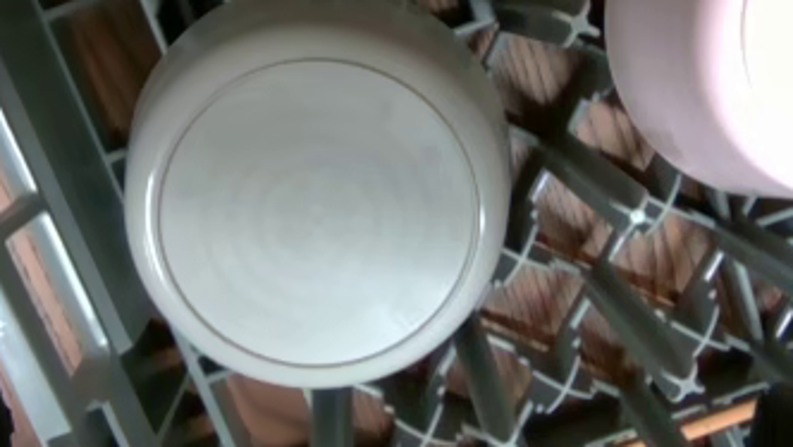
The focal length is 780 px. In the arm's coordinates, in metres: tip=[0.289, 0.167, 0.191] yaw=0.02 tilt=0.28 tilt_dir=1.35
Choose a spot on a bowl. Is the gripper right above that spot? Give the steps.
Bowl: at (314, 194)
Where the gripper would land: (352, 199)
Error right in the image ~ -0.009 m
Error up in the image ~ 0.001 m
Image right, in the arm's axes = (cos(yaw), sin(yaw)) = (cos(0.02), sin(0.02)) = (1.000, 0.020)
Image up, in the arm's axes = (-sin(yaw), cos(yaw)) = (-0.020, 1.000)
Move = error right * image right + error up * image up = -0.009 * (1.000, 0.020) + 0.001 * (-0.020, 1.000) = (-0.009, 0.001) m
Goal = tip + move = (0.289, 0.167) + (-0.009, 0.001) = (0.280, 0.168) m
Length of the move = sqrt((-0.009)**2 + 0.001**2) = 0.009 m
Lined up (within 0.02 m)? 0.009 < 0.02, so yes
